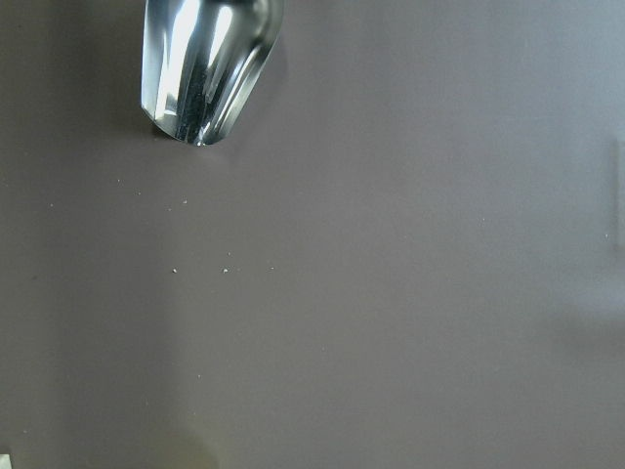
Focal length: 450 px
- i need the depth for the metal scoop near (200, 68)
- 34.2 centimeters.
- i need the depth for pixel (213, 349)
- 36.8 centimeters.
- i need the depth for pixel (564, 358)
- 39.8 centimeters.
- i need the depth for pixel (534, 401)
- 39.6 centimeters.
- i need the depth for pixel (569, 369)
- 39.9 centimeters.
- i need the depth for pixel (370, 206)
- 37.8 centimeters.
